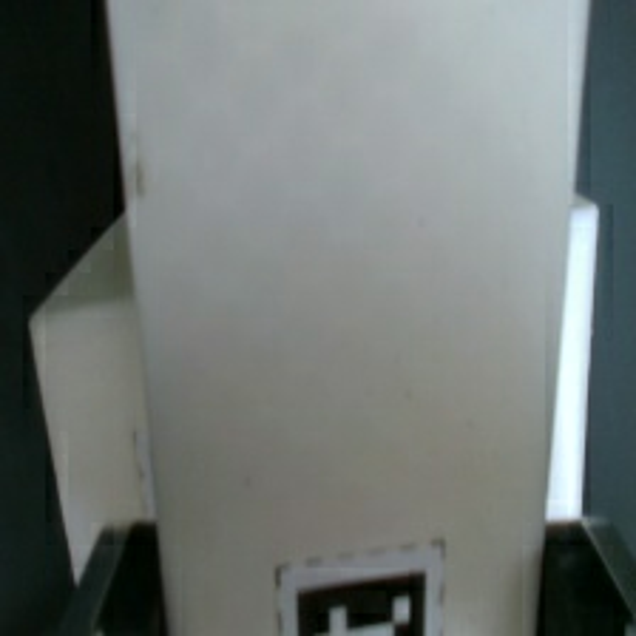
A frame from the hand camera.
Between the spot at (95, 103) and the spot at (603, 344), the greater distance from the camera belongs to the spot at (603, 344).
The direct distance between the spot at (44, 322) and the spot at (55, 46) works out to 13.3 centimetres.
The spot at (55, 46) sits 20.5 centimetres from the camera.
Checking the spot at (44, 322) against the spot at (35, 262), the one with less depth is the spot at (44, 322).
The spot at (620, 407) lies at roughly 26.0 centimetres from the camera.
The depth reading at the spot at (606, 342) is 25.3 centimetres.
